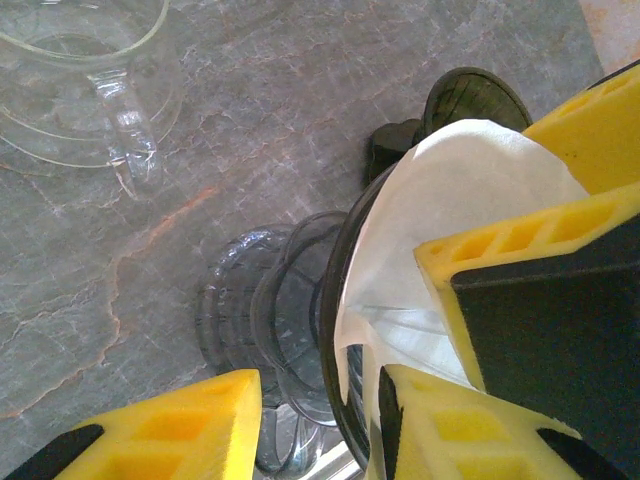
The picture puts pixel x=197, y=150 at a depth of 10.1 inches.
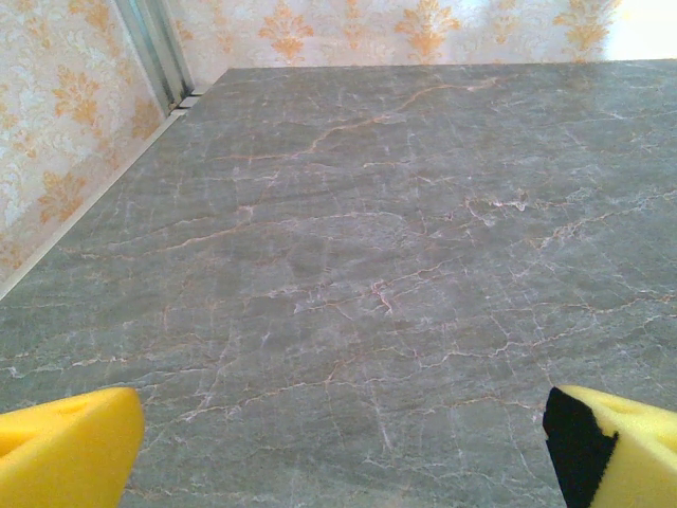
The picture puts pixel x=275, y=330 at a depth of 8.3 inches.
